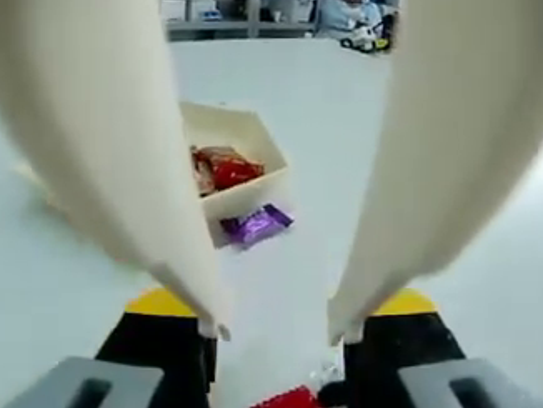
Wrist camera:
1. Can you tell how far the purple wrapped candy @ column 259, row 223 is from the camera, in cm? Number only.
23.0
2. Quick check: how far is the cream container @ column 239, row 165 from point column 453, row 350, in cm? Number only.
19.8
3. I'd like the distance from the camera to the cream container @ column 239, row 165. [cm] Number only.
24.6
